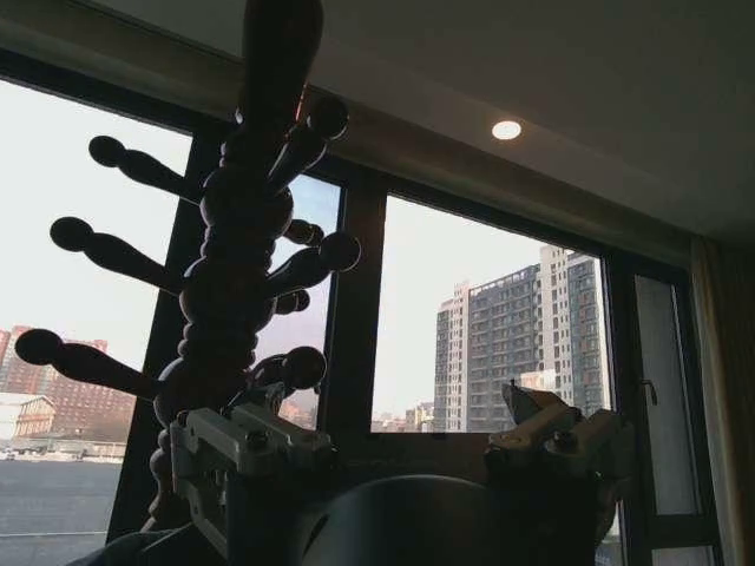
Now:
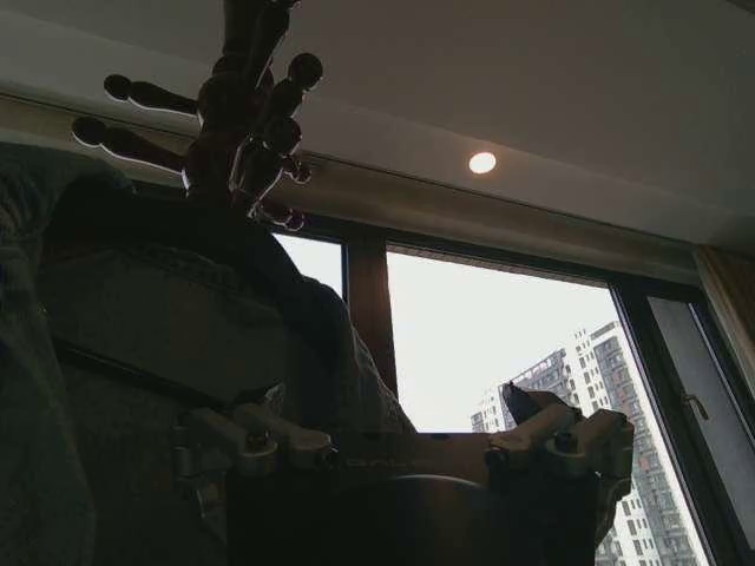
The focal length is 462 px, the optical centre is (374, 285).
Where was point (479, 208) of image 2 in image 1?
[491, 168]
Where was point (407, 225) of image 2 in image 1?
[412, 175]
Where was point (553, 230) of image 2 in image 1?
[562, 200]
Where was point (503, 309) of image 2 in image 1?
[492, 277]
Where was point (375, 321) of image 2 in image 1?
[364, 280]
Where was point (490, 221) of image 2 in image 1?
[499, 184]
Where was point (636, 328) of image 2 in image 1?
[615, 306]
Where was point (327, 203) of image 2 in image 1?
[330, 143]
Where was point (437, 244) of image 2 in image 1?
[439, 199]
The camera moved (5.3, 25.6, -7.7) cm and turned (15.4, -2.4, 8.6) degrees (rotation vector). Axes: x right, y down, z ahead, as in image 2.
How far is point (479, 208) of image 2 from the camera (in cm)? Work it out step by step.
Match in image 1: (491, 168)
Lens distortion: small
With the camera's turn undone = (491, 168) rotated by (-15.4, 2.4, -8.6) degrees = (498, 277)
Disparity in y = 277 - 208 = 69 px
Pixels from centre = 277 - 285 = -8 px
Depth = (focal length × move down - pixels from centre × move ahead) / disparity = (462 × 25.6 - (-8) × (-7.7)) / 69 = (11827.2 - 61.6) / 69 = 11765.6 / 69 = 170.5 cm
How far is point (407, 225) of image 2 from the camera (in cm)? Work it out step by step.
Match in image 1: (412, 175)
Lens distortion: small
With the camera's turn undone = (412, 175) rotated by (-15.4, 2.4, -8.6) degrees = (423, 295)
Disparity in y = 295 - 225 = 70 px
Pixels from centre = 295 - 285 = 10 px
Depth = (focal length × move down - pixels from centre × move ahead) / disparity = (462 × 25.6 - 10 × (-7.7)) / 70 = (11827.2 - (-77)) / 70 = 11904.2 / 70 = 170.1 cm
